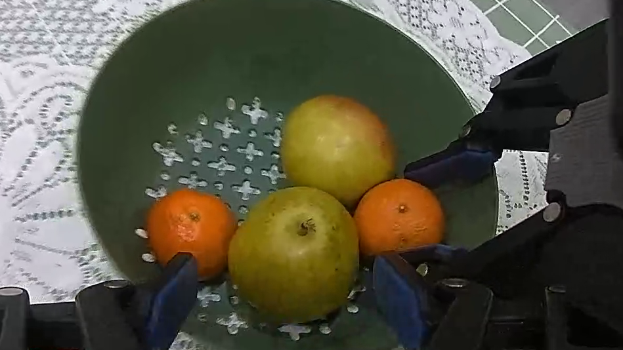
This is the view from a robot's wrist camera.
1. From the camera's view, does putting your hand on the right side of the speckled green pear at (x=292, y=253) and pushing move the speckled green pear at (x=292, y=253) toward the mandarin at (x=190, y=229)?
(A) yes
(B) no
(A) yes
2. In normalised coordinates running from -1 at the left edge to +1 at the right edge, is the mandarin at (x=190, y=229)'s horizontal coordinate negative or positive?
(A) negative
(B) positive
(A) negative
3. If you ran np.flipud on the photo, which side would the green colander bowl at (x=216, y=49) appear on, right or left?
(A) left
(B) right
(A) left
